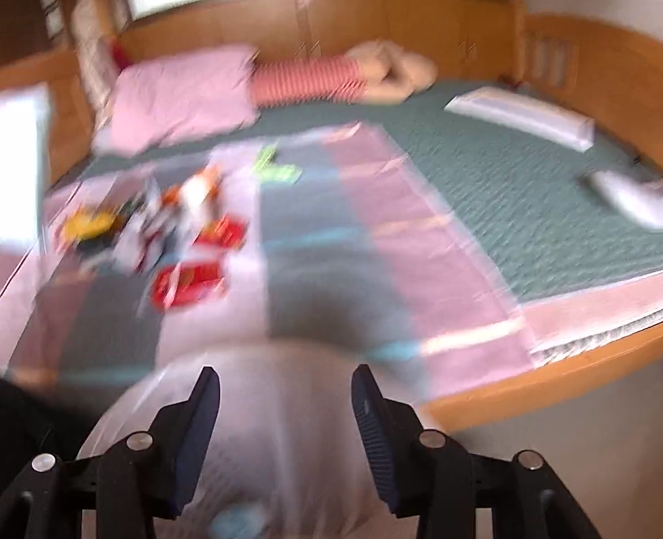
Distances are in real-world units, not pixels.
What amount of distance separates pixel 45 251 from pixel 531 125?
54.30 inches

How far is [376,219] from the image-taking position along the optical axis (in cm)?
52.5

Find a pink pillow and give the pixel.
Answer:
(181, 98)

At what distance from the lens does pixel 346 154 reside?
0.723 meters

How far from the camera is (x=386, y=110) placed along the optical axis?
1.002 m

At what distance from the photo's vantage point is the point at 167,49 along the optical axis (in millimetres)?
1229

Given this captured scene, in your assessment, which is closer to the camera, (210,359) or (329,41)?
(210,359)

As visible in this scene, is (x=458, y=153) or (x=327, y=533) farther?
(x=458, y=153)

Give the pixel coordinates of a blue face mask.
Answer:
[237,527]

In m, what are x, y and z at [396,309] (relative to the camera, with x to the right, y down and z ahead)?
(0.074, 0.044, 0.387)

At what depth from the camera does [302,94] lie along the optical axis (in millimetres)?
1135

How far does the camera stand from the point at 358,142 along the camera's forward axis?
76.5cm

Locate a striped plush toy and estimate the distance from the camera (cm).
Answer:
[349, 73], 111.6 cm

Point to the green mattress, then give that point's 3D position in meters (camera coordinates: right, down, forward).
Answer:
(518,176), at (0.400, -0.197, 0.638)

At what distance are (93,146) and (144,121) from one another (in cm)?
30.1

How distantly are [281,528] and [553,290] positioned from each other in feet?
1.400

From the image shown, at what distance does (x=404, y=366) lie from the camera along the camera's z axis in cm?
33.6

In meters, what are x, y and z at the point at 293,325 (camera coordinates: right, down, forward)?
(-0.042, 0.061, 0.378)

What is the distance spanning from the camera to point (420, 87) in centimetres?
115.0

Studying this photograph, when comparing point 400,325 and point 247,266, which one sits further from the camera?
point 247,266

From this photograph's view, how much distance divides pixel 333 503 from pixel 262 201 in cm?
48.8
